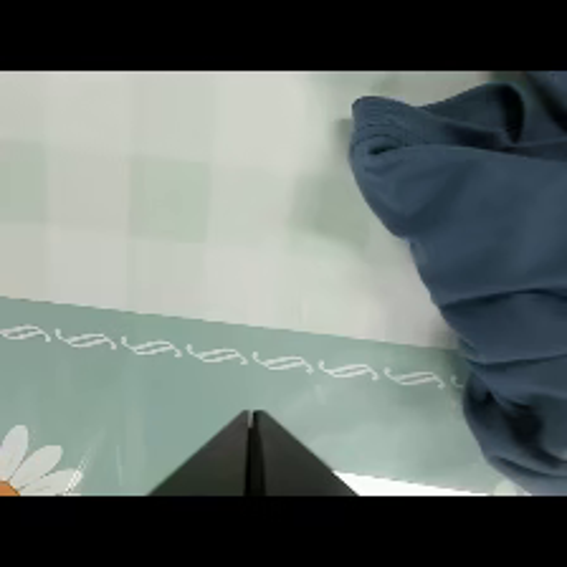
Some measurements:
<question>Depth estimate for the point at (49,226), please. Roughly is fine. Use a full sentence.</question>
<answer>The picture puts the point at (49,226) at a depth of 30 centimetres.</answer>
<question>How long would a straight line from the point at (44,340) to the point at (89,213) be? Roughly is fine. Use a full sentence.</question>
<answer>As the crow flies, the point at (44,340) to the point at (89,213) is 8 centimetres.</answer>
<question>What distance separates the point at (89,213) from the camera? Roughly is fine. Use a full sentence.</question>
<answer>The camera's distance to the point at (89,213) comes out to 30 centimetres.</answer>
